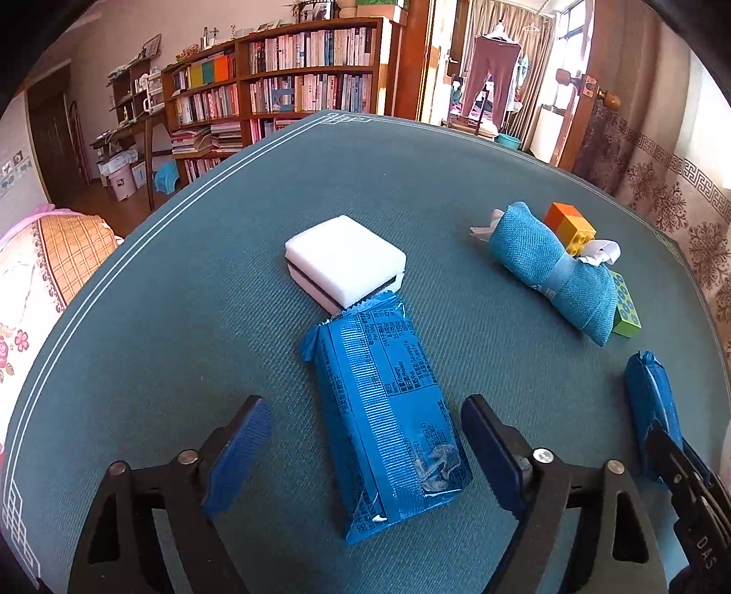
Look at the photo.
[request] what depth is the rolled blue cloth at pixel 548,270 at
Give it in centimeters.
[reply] 15.1
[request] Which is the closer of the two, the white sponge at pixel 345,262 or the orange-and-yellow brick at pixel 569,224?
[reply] white sponge
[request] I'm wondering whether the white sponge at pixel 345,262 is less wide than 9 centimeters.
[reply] Yes
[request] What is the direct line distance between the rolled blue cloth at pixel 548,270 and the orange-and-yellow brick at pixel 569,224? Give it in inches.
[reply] 3.2
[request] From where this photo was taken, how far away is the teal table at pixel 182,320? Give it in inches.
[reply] 5.7
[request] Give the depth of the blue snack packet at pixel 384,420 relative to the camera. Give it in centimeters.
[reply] 9.9
